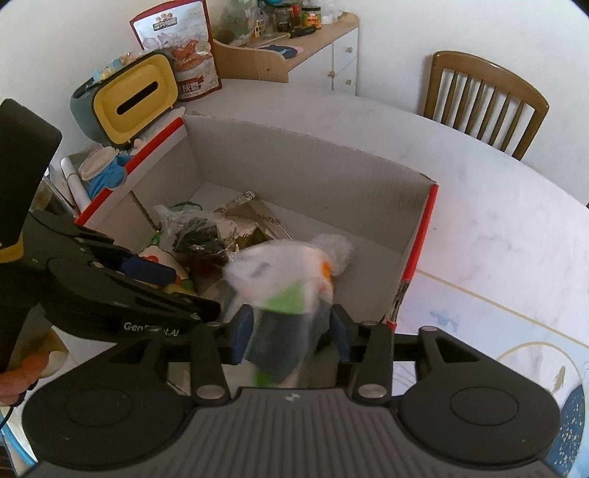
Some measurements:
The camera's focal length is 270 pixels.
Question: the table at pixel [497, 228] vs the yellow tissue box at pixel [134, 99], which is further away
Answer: the yellow tissue box

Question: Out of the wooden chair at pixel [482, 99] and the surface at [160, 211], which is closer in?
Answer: the surface at [160, 211]

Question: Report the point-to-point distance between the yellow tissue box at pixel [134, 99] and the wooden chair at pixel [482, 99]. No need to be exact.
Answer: 102 centimetres

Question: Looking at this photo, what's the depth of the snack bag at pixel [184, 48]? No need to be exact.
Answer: 40 centimetres

